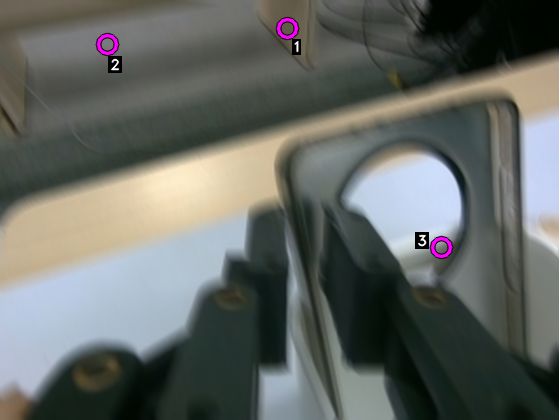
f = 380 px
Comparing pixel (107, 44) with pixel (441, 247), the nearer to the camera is pixel (441, 247).
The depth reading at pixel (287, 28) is 1.73 m.
